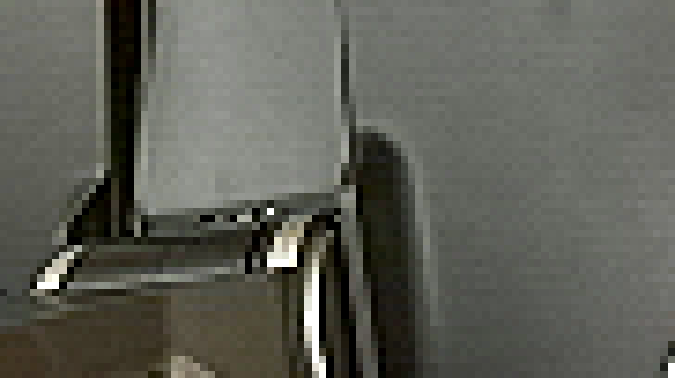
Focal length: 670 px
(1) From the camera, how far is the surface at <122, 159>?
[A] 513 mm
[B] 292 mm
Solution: [A]
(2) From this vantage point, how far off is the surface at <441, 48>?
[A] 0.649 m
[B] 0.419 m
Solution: [B]
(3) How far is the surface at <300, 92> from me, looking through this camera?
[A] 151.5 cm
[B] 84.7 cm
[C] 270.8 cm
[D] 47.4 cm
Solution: [D]
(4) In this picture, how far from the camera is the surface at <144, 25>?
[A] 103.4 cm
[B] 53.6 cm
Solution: [B]
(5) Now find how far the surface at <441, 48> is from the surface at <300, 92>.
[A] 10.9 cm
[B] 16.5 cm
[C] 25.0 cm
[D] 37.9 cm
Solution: [A]
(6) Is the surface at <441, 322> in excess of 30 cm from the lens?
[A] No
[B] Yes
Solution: [B]
